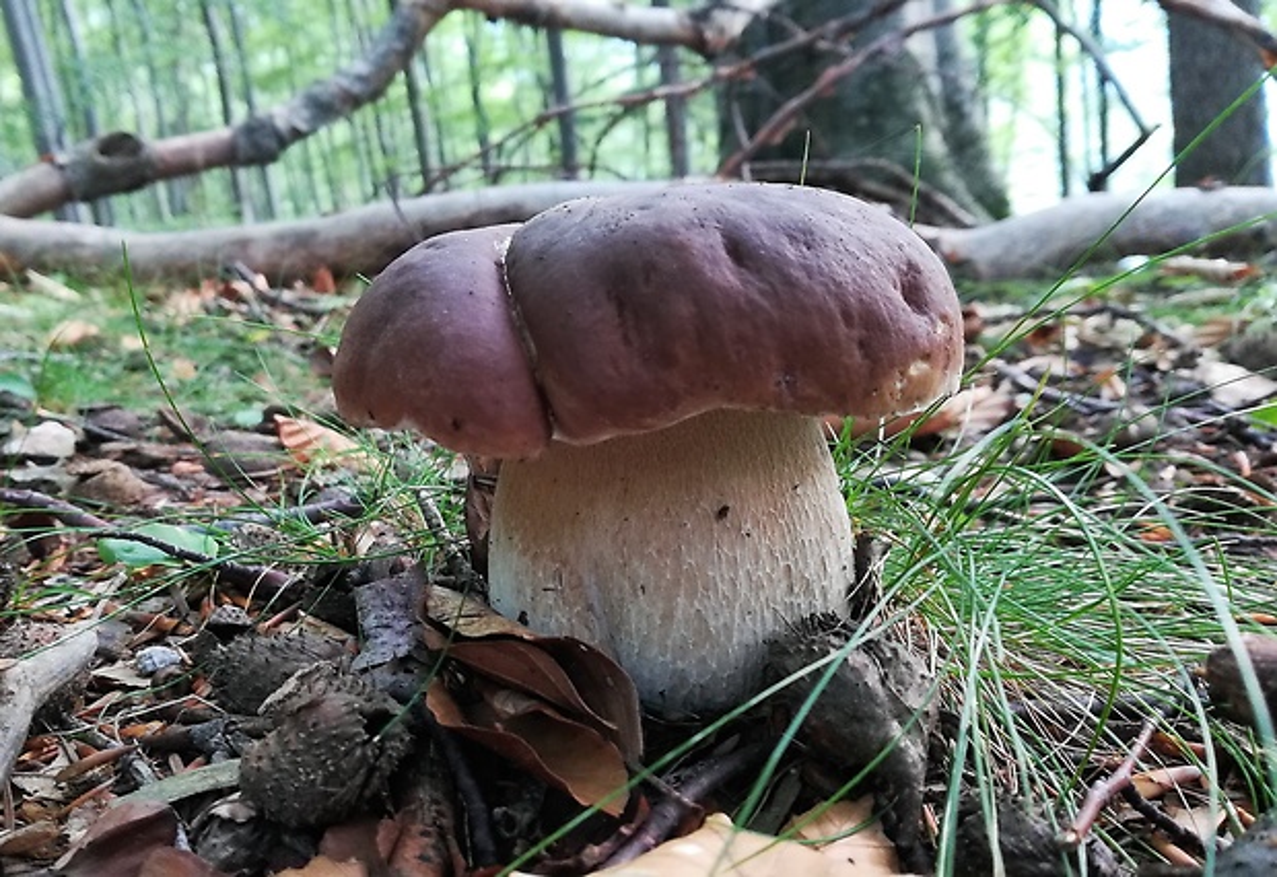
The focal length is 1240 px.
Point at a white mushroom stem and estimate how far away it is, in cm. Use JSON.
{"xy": [678, 548], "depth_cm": 18.5}
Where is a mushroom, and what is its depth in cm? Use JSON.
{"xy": [662, 406], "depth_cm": 16.2}
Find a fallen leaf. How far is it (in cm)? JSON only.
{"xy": [538, 744], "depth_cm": 17.4}
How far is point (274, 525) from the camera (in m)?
0.248
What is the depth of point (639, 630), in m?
0.186
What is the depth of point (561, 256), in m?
0.169
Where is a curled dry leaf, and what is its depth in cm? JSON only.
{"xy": [550, 676], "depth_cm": 17.6}
